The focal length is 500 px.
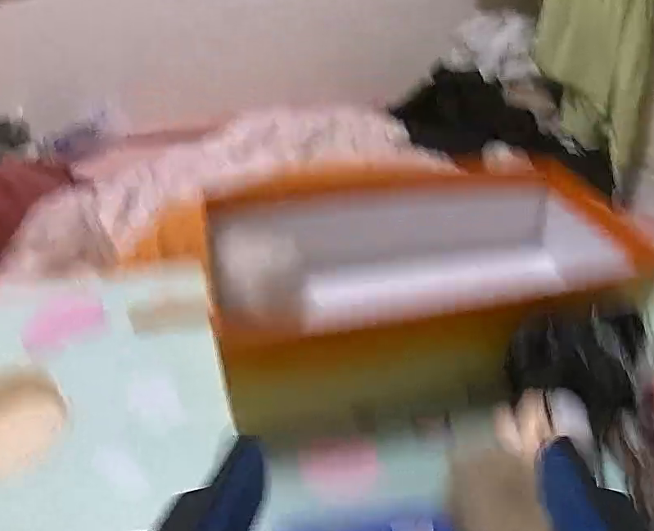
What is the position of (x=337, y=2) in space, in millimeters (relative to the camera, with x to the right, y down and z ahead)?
(8, -770, 1328)

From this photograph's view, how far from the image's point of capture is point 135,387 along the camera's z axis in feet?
0.858

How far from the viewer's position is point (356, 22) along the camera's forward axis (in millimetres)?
1372

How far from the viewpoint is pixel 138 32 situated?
1.236m

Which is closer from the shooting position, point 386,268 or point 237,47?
point 386,268

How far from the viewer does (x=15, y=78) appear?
1.179m

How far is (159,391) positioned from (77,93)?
1.323m

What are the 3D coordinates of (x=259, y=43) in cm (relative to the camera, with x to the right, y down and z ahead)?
(-21.0, -63.7, 134.5)

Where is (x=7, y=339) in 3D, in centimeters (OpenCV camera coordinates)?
(-21.9, 4.3, 28.9)

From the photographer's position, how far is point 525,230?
1.123 ft

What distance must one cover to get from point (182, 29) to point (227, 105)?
272mm

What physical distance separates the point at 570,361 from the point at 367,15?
1406mm

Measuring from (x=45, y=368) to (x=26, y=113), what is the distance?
131.7 centimetres

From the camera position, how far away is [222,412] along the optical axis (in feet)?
0.816

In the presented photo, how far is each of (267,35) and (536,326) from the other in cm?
134.5

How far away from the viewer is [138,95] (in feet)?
4.371

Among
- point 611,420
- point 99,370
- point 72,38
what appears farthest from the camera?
point 72,38

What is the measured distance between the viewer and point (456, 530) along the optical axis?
0.166m

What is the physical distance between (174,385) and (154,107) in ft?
4.240

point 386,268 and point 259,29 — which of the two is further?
point 259,29

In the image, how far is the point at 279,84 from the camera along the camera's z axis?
142.6cm

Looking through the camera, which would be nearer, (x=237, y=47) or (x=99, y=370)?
(x=99, y=370)

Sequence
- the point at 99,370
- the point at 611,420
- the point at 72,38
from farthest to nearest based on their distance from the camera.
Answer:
the point at 72,38 → the point at 99,370 → the point at 611,420
